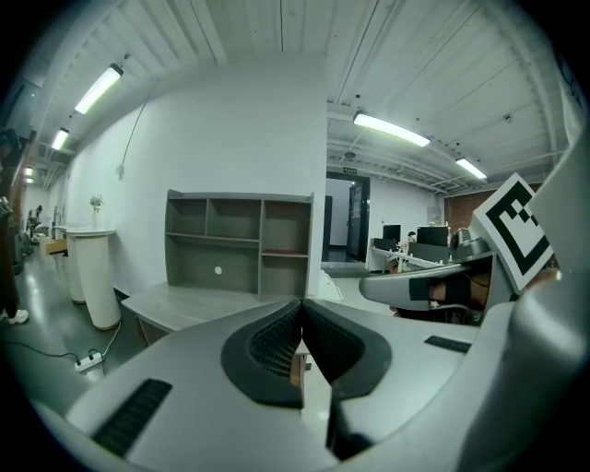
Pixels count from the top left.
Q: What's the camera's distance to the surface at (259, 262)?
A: 27.0 inches
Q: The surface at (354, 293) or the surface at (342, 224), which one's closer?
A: The surface at (354, 293)
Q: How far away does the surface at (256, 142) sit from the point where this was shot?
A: 29.9 inches
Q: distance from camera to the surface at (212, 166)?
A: 29.7 inches
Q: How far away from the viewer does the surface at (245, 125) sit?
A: 29.4 inches
